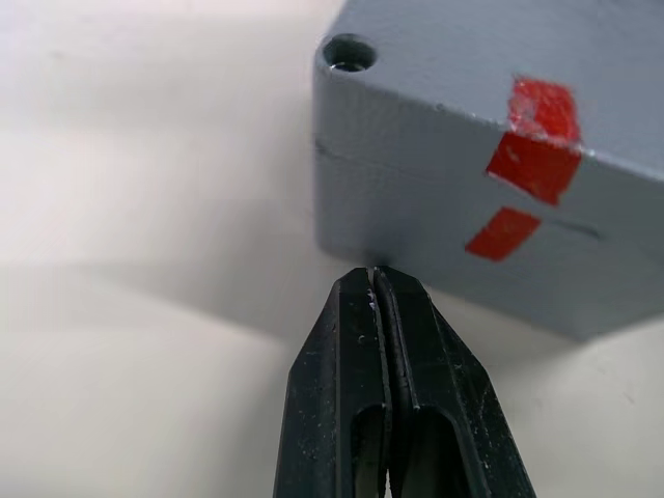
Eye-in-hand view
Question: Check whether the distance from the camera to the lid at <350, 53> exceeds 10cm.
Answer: No

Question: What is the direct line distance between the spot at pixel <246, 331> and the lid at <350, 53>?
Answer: Approx. 6.4cm

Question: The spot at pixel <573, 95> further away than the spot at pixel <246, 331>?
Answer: No

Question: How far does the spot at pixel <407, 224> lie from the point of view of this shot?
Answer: Approx. 8.0cm

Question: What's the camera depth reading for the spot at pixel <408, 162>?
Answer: Approx. 6.6cm

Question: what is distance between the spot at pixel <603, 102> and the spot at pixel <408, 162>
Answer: Approx. 3.0cm

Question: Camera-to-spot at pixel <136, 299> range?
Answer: Approx. 9.8cm

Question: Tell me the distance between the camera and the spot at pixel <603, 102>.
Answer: Approx. 6.2cm

